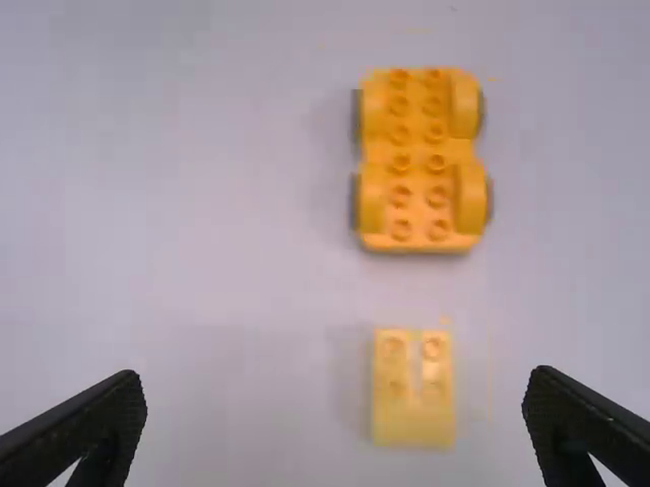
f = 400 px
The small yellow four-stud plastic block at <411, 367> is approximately 3 centimetres in width.
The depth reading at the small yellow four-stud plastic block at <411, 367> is 16 centimetres.
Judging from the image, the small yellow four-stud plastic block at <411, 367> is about 5 centimetres long.
